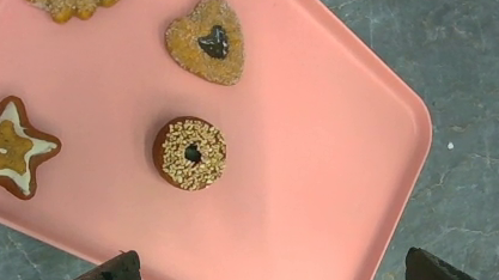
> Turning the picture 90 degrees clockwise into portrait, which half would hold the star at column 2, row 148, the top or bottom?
top
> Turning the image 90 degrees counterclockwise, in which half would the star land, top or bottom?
bottom
